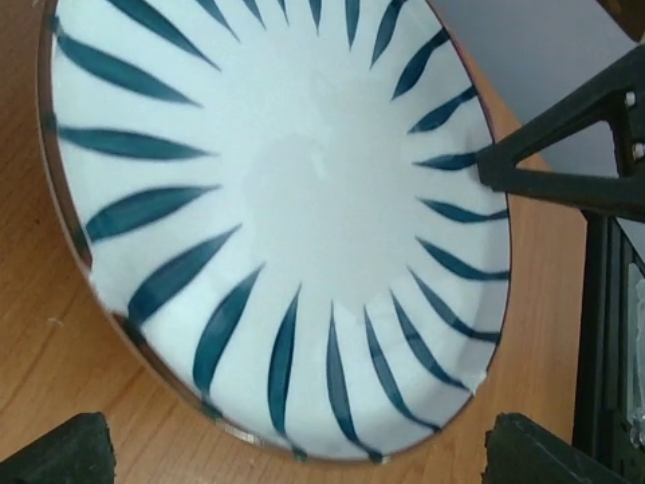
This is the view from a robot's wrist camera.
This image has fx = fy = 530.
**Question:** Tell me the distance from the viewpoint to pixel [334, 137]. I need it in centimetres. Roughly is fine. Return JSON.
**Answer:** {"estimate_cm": 22}

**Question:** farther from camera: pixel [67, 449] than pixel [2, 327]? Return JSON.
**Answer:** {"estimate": false}

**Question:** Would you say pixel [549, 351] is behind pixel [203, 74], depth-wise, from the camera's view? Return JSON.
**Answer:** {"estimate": true}

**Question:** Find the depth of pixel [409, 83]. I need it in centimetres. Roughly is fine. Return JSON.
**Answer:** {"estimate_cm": 24}

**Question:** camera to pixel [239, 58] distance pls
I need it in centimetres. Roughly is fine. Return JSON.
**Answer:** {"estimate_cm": 19}

